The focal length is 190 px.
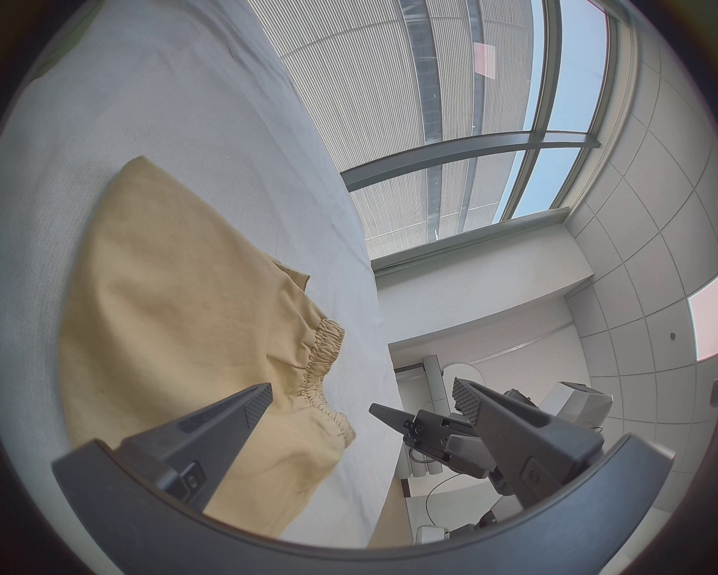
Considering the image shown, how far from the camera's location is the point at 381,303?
2.04 meters

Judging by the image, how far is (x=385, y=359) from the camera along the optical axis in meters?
0.79

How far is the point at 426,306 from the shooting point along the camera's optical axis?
1917 millimetres

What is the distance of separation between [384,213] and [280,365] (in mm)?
1628

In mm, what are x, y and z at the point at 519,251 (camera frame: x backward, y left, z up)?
(-1766, -1797, 414)

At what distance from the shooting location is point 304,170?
43.8 cm

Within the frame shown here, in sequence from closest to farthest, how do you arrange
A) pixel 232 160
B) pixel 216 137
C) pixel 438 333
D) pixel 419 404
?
pixel 216 137 < pixel 232 160 < pixel 438 333 < pixel 419 404

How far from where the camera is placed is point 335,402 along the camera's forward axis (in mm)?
278

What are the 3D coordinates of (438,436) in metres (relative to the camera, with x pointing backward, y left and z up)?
(-0.175, -0.089, -0.167)

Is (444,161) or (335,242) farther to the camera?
(444,161)

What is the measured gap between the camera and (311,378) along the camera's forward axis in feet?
0.60

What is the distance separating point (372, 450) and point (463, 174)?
1821mm

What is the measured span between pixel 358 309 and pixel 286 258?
35.6 cm

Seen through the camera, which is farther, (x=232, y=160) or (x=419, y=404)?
(x=419, y=404)

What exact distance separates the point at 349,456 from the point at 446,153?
1568mm

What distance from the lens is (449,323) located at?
1816mm

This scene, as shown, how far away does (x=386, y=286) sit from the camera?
2086 millimetres

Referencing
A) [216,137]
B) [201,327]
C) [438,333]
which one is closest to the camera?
[201,327]

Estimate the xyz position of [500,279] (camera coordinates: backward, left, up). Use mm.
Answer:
(-1762, -1498, 94)

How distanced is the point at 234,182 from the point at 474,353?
2.84 m

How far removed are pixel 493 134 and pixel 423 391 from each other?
9.141 ft

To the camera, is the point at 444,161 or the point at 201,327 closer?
the point at 201,327

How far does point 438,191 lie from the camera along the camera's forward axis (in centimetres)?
147.1
